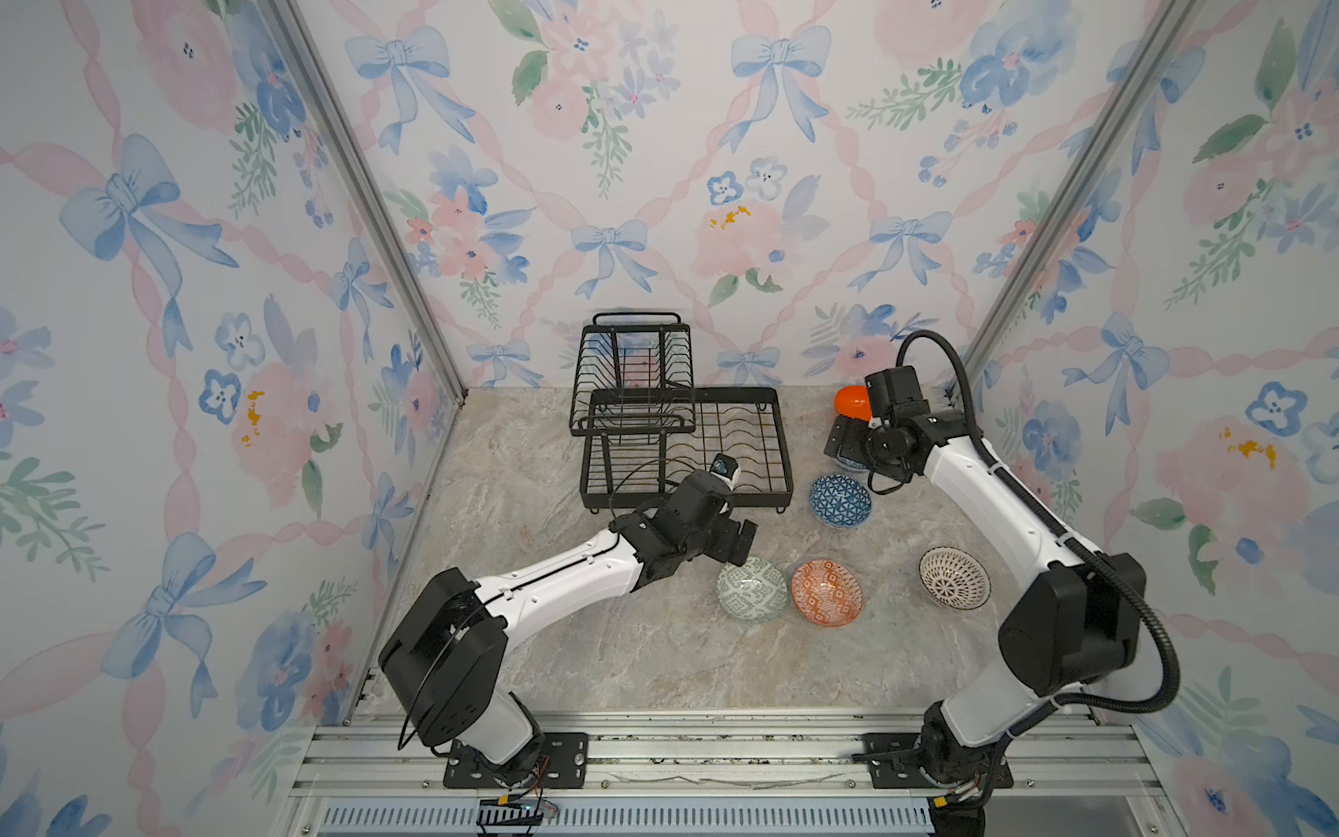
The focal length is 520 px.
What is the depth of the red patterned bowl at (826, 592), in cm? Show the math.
Edges: (799, 566), (853, 619)
True size: about 12.1 cm
Apparent size = sqrt((853 - 799)^2 + (619 - 566)^2) = 76 px
Depth = focal length * true size / apparent size = 520 * 12.1 / 76 = 82.8 cm
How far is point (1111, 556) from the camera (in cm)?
46.2
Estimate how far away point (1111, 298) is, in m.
0.82
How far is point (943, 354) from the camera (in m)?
0.63
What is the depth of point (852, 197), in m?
0.91
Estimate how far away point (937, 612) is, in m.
0.90
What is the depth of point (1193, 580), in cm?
68.1
